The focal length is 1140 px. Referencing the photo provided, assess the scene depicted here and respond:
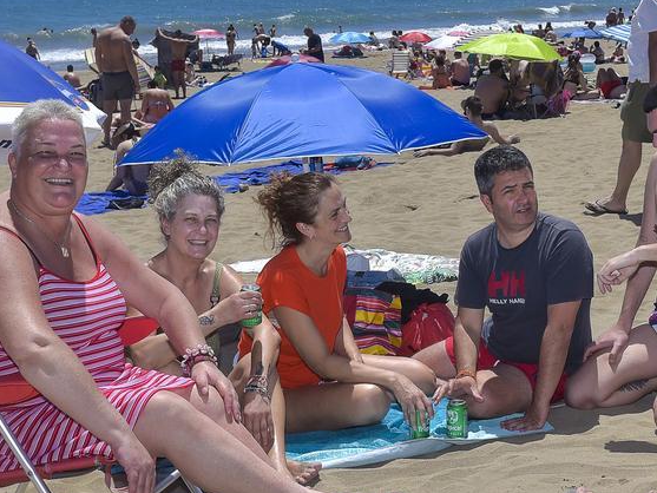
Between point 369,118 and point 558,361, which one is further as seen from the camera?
point 369,118

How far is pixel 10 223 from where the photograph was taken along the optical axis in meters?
3.11

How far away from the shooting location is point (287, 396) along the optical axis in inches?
171

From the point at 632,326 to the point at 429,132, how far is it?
1222 mm

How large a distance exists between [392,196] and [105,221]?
225cm

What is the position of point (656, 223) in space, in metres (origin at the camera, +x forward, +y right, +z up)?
(4.44, 1.30, 0.09)

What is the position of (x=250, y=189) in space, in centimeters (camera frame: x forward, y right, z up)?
(1011, -67, 50)

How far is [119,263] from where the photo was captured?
352 centimetres

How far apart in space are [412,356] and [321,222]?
95cm

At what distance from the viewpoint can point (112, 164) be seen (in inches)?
468

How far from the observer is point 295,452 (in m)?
4.19

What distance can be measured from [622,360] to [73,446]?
2147 millimetres

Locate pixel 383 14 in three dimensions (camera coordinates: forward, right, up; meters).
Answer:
(60.43, 2.95, 12.23)

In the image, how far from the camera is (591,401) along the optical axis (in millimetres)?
4295

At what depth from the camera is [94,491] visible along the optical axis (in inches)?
156

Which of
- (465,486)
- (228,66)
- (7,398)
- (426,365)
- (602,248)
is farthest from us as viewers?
(228,66)

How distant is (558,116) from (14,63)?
10788 mm

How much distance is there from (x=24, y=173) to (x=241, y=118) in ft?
6.23

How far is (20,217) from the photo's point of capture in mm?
3212

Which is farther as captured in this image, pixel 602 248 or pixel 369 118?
pixel 602 248

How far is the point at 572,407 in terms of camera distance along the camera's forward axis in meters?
4.35

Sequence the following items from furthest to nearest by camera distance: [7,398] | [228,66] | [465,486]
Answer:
[228,66]
[465,486]
[7,398]

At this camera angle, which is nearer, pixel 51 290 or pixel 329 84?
pixel 51 290
